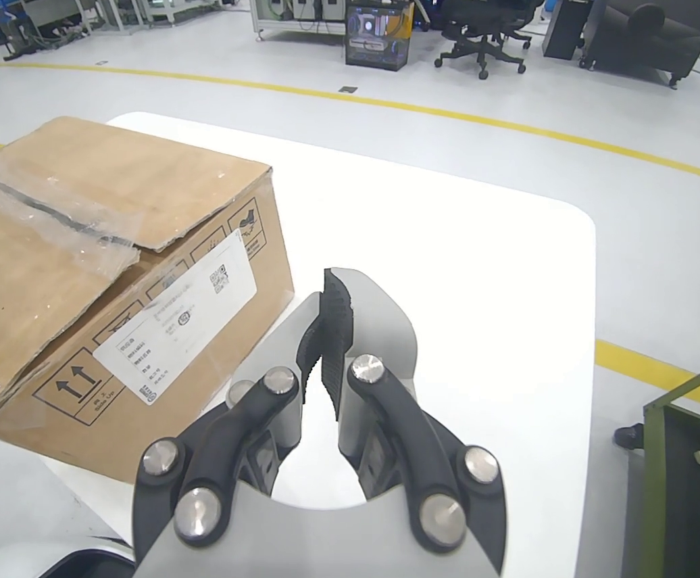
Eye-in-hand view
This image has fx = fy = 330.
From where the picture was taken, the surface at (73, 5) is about 139.9 in away.
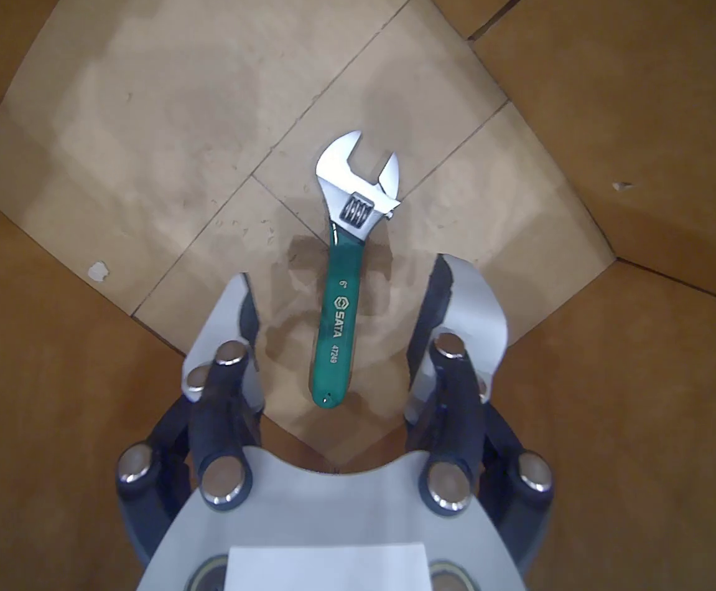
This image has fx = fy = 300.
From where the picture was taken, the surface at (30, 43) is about 4.3 in away.
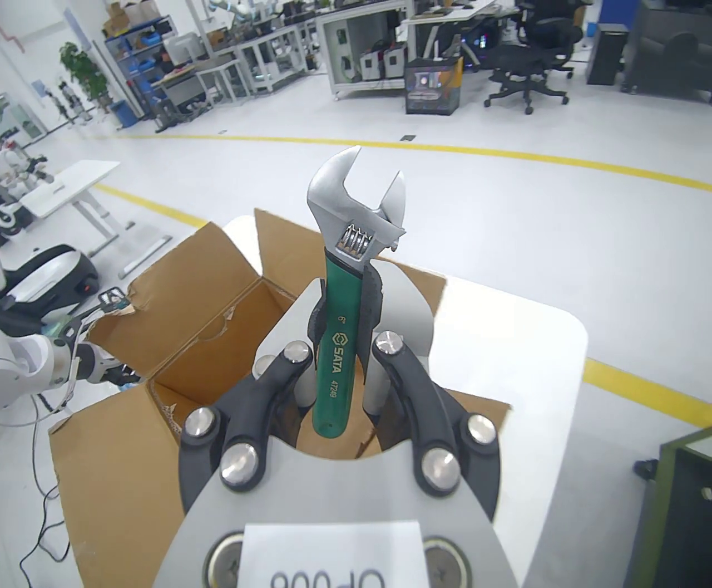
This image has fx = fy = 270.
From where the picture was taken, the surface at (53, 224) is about 110.8 in away.
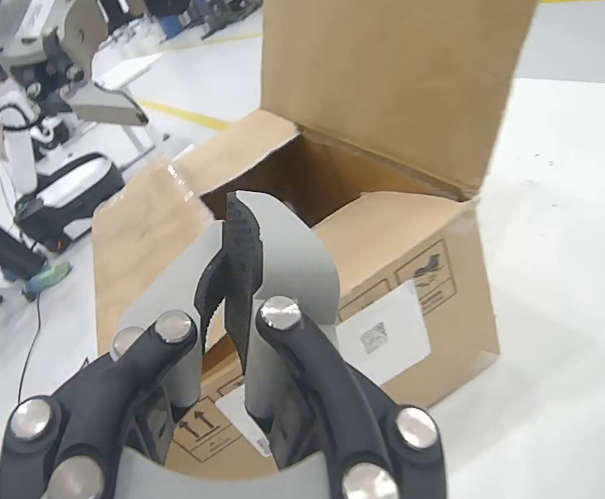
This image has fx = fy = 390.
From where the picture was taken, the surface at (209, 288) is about 4.0 in away.
